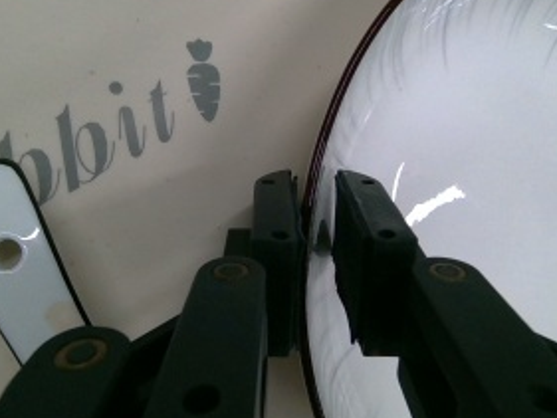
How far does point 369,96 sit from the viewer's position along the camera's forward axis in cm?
10.7

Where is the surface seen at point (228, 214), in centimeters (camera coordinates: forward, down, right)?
(11.3, 0.2, -1.3)

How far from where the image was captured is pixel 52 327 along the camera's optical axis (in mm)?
93

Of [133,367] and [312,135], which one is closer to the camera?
[133,367]

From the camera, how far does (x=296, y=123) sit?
117mm

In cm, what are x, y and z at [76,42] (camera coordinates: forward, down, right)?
(9.6, -3.7, -4.5)

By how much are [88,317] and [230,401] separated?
0.203 feet

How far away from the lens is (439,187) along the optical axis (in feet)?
0.406

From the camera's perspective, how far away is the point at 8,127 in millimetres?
92

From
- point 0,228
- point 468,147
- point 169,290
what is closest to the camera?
point 0,228

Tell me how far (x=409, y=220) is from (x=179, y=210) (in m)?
0.063

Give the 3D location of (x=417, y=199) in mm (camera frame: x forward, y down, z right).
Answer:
(120, -3, 39)

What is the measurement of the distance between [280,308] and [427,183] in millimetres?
64

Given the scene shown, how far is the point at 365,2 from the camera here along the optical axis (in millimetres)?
120

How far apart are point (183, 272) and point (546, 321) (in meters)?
0.134

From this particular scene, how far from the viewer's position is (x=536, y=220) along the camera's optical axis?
5.83 inches

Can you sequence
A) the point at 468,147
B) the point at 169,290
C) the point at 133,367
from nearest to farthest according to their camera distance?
the point at 133,367 → the point at 169,290 → the point at 468,147

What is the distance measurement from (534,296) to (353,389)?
82mm

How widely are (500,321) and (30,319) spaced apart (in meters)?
0.088

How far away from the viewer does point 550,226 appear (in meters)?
0.152

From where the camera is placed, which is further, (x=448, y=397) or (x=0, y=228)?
(x=0, y=228)

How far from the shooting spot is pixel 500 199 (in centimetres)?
13.8

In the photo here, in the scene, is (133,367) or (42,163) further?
(42,163)
